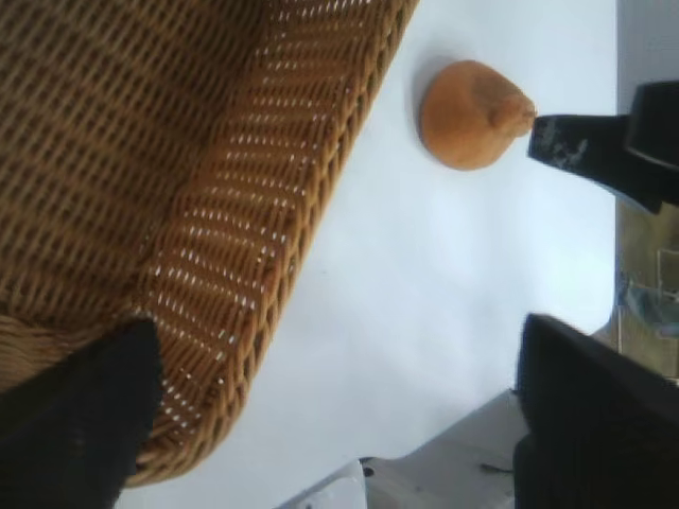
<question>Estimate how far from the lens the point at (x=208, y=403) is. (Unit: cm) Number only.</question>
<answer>21</answer>
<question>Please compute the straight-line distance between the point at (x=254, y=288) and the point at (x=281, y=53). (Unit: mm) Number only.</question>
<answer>135</answer>
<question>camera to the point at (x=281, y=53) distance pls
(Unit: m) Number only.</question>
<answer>0.29</answer>
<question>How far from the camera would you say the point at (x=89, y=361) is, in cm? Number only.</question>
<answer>10</answer>
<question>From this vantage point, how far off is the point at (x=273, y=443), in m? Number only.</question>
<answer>0.36</answer>
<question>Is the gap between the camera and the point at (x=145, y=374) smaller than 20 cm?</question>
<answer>Yes.</answer>
